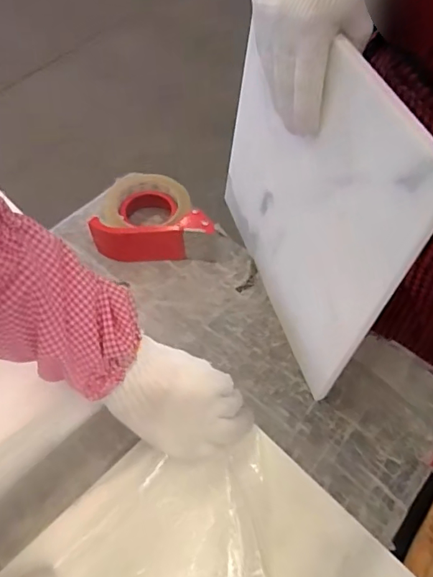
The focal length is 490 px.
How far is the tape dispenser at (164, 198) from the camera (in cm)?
60.1
